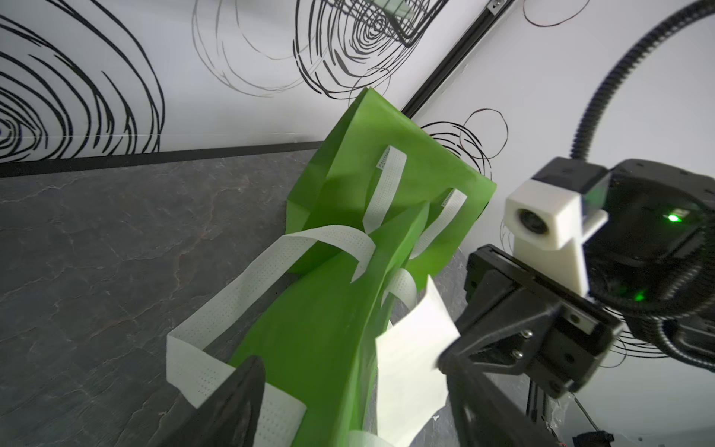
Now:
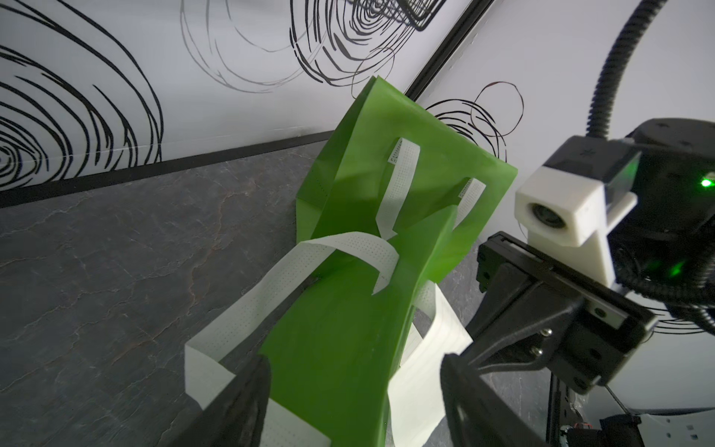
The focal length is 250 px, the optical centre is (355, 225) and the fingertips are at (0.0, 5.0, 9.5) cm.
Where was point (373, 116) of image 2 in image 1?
[364, 123]
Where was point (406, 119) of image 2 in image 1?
[395, 129]
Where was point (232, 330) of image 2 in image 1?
[215, 320]
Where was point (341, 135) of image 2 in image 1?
[333, 138]
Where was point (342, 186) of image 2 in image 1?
[331, 187]
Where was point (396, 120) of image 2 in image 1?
[385, 128]
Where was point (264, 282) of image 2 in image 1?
[248, 273]
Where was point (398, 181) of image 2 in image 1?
[385, 186]
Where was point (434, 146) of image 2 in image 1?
[420, 156]
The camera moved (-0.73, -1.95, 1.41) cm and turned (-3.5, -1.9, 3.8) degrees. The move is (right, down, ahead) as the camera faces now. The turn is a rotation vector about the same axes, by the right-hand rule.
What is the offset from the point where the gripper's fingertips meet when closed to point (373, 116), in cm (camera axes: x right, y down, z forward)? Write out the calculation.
Same point in image 1: (364, 123)
Lens distortion: small
Without the rotation = (364, 123) rotated by (3.5, 1.9, -3.8) degrees = (365, 104)
Shift in y = 104 - 116 = -12 px
Pixels from centre = 104 - 225 = -121 px
Depth = (focal length * move down - pixels from centre * move ahead) / shift = (250 * (-1.95) - (-121) * 1.41) / (-12) = (-487.5 - (-170.61)) / (-12) = -316.89 / (-12) = 26.4 cm
Right of the camera ≈ 1.9 cm
Down from the camera ≈ -10.8 cm
Offset = (right, down, depth) - fingertips = (1.9, -10.8, 26.4) - (0.0, 5.0, 9.5) = (1.9, -15.8, 16.9) cm
Would the fingertips close on that exact spot? no
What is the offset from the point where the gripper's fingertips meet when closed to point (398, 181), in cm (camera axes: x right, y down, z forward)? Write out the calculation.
Same point in image 1: (385, 186)
Lens distortion: small, but non-square pixels can throw off triangulation
Depth ≈ 28.7 cm
Right of the camera ≈ 5.0 cm
Down from the camera ≈ -4.7 cm
Offset = (right, down, depth) - fingertips = (5.0, -4.7, 28.7) - (0.0, 5.0, 9.5) = (5.0, -9.7, 19.2) cm
Would the fingertips close on that exact spot? no
